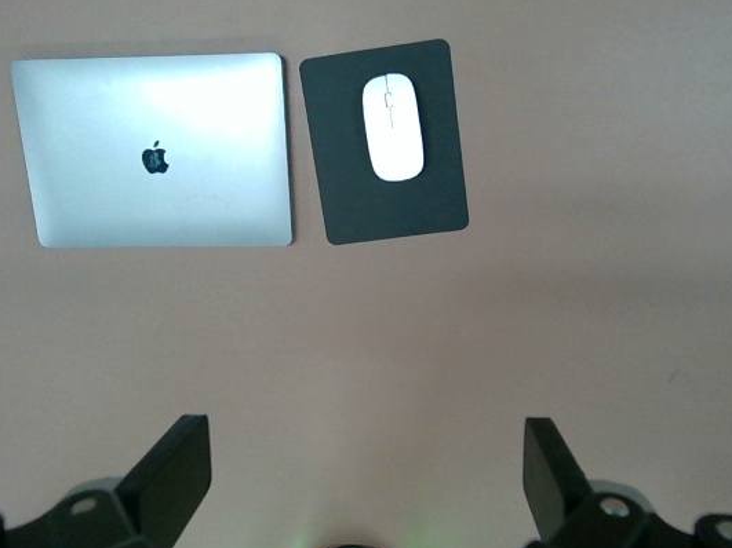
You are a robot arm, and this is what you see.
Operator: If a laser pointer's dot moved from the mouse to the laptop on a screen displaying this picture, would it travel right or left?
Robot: left
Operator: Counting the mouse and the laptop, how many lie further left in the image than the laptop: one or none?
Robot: none
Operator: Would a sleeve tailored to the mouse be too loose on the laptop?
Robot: no
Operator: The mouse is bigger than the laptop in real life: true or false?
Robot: false
